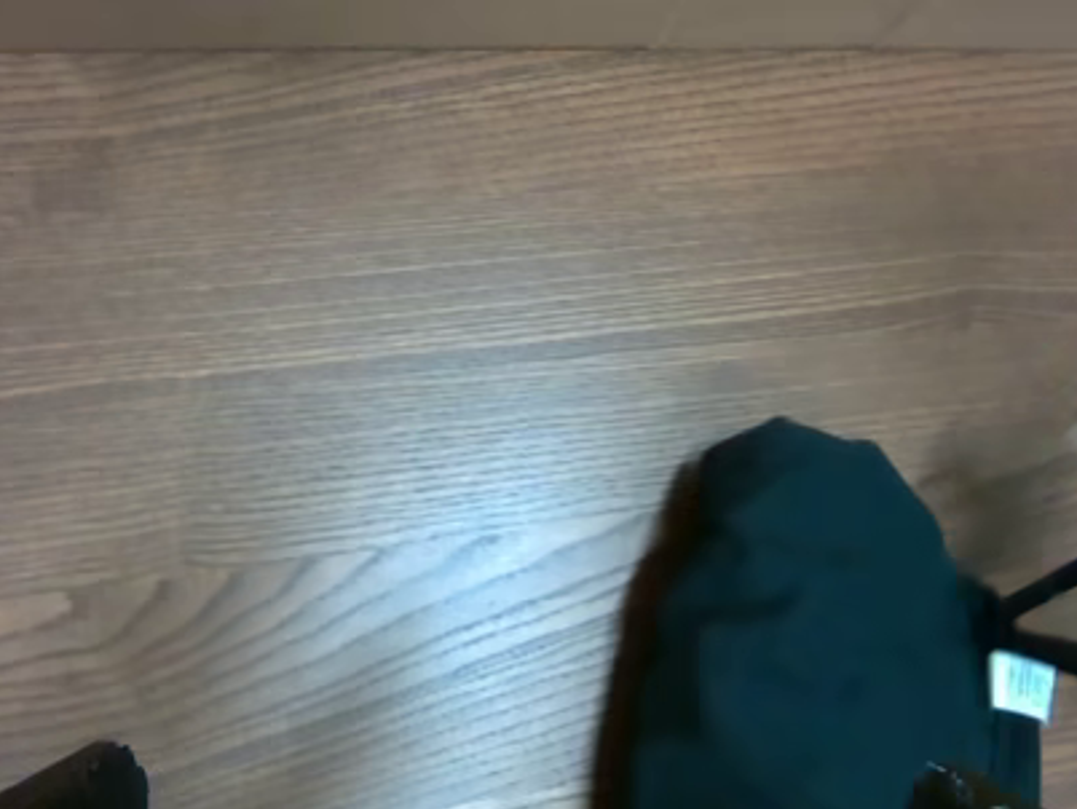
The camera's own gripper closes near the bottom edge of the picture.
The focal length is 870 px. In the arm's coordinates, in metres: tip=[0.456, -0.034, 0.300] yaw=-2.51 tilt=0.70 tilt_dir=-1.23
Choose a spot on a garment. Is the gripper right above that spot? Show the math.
Garment: pixel (810, 668)
Going straight down, the gripper lands at: (367, 697)
Offset right in the image ≈ 0.187 m
Offset up in the image ≈ 0.014 m
Image right, in the arm's axes = (cos(yaw), sin(yaw)) = (cos(-2.51), sin(-2.51)) = (-0.807, -0.590)
Image up, in the arm's axes = (-sin(yaw), cos(yaw)) = (0.590, -0.807)
Move = offset right * image right + offset up * image up = 0.187 * (-0.807, -0.590) + 0.014 * (0.590, -0.807) = (-0.143, -0.122) m
Target = tip + move = (0.456, -0.034) + (-0.143, -0.122) = (0.313, -0.156) m
Distance to move = sqrt((-0.143)^2 + (-0.122)^2) = 0.188 m
Lined up (within 0.02 m)? 0.188 >= 0.02, so no
